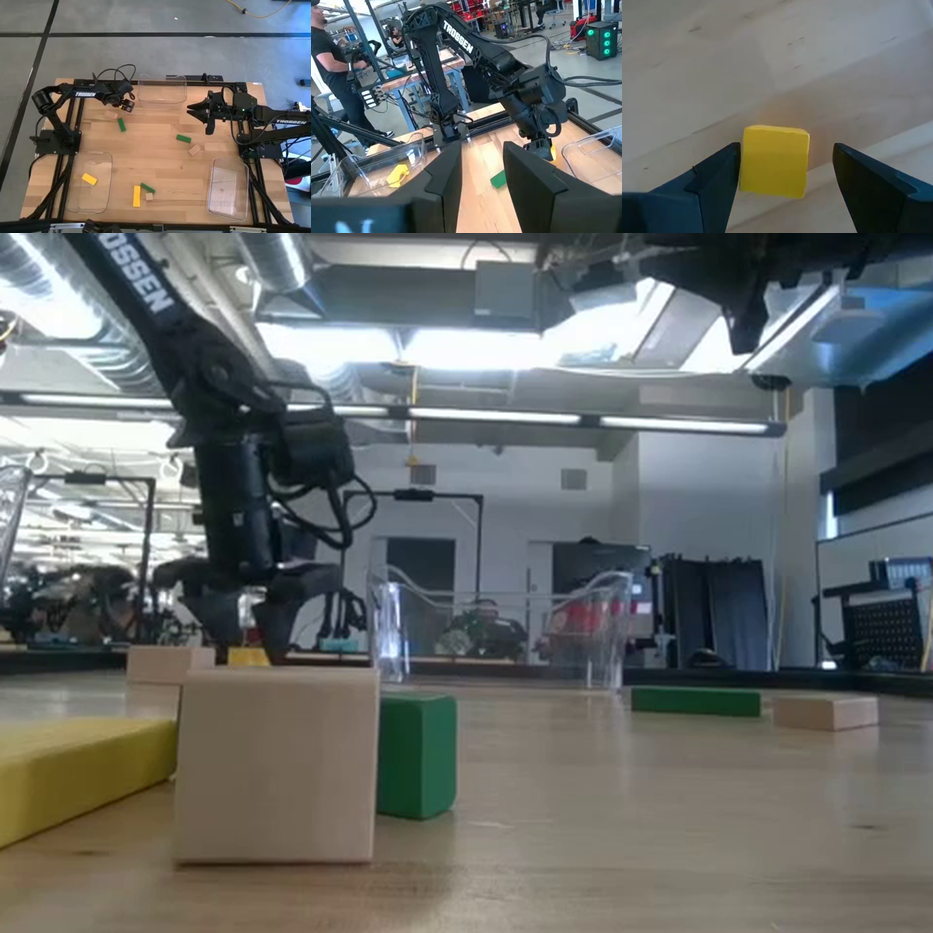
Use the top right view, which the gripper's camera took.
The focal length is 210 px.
[INFO] the small yellow block near (x=774, y=160) depth from viewpoint: 10.1 centimetres
[INFO] the spot at pixel (x=885, y=195) camera depth: 6.5 centimetres
[INFO] the spot at pixel (x=909, y=41) camera range: 13.1 centimetres
[INFO] camera range to the spot at pixel (x=797, y=217): 12.7 centimetres
[INFO] the spot at pixel (x=814, y=35) camera distance: 13.1 centimetres
